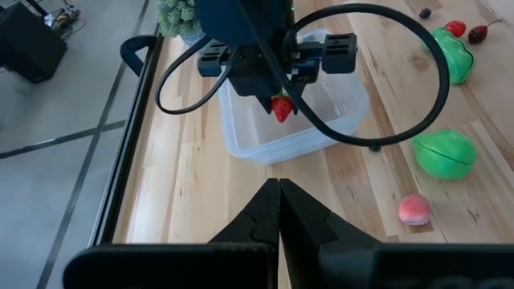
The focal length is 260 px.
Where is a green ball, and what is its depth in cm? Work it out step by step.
Position in the image: (445, 151)
Edges: (441, 131), (449, 179)
Span in the image = sqrt((449 - 441)**2 + (179 - 131)**2) = 49 px
True span ~ 4.7 cm
Distance = focal length * true span / span in the image = 260 * 4.7 / 49 = 24.9 cm
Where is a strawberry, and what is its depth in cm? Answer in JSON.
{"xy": [281, 101], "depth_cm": 30.4}
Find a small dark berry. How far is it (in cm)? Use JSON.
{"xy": [426, 13], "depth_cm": 38.4}
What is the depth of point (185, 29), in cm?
45.9
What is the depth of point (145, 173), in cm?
41.4
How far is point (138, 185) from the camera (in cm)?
40.5
